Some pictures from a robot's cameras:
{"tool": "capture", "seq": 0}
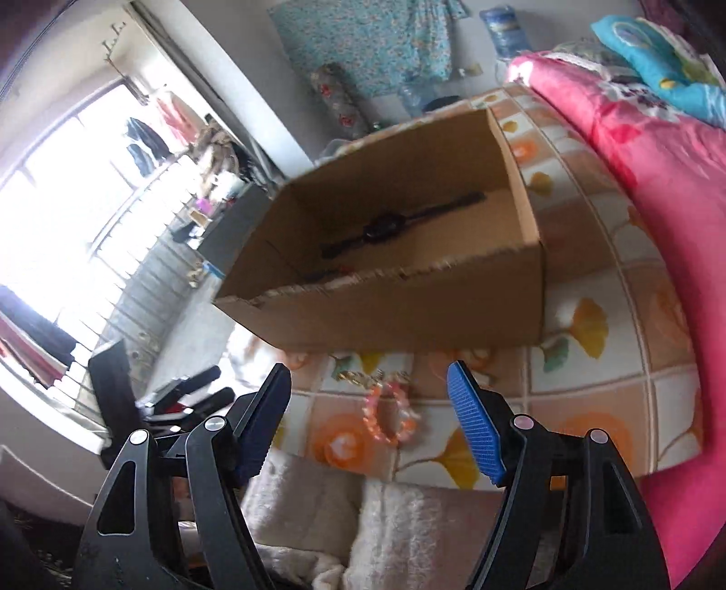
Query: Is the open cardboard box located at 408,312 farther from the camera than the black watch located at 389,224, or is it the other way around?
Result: The black watch.
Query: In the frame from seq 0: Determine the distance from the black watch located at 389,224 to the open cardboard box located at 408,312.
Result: Approx. 22.1 centimeters.
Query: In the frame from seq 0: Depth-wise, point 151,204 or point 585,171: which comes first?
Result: Point 585,171.
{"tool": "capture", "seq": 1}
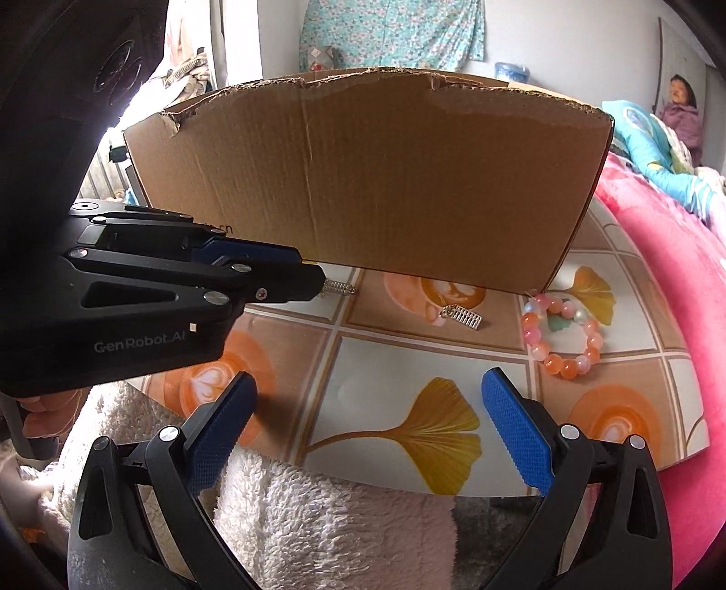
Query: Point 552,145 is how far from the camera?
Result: Approx. 8.4 centimeters.
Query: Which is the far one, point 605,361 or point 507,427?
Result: Point 605,361.
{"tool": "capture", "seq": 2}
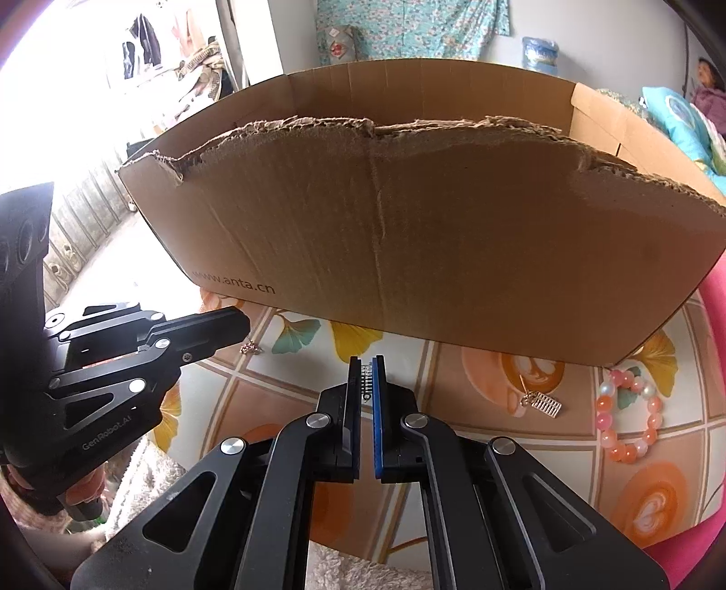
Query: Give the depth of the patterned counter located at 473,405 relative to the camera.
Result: Approx. 12.9 centimeters.
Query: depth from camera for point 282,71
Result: Approx. 124.0 centimeters.
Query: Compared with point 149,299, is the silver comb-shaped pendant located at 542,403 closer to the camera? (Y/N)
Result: Y.
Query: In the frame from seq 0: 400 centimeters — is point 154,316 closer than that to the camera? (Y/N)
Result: Y.
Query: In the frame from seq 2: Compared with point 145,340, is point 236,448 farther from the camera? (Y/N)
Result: N.
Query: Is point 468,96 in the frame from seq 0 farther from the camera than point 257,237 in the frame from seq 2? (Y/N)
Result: Y.
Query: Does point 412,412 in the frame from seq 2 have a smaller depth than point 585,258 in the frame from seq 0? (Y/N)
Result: Y.
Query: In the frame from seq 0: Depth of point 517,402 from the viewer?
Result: Approx. 19.5 centimeters.
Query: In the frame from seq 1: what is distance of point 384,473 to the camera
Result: Approx. 8.7 centimeters.
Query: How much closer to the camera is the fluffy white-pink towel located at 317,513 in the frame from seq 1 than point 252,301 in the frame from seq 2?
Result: 9.7 centimeters.
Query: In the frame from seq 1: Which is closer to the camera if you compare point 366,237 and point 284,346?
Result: Point 284,346.
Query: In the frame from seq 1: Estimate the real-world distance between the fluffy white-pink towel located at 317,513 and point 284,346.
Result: Approx. 7.7 centimeters.
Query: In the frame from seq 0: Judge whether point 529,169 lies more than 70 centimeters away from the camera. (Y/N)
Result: N.
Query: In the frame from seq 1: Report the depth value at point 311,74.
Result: Approx. 24.7 centimeters.
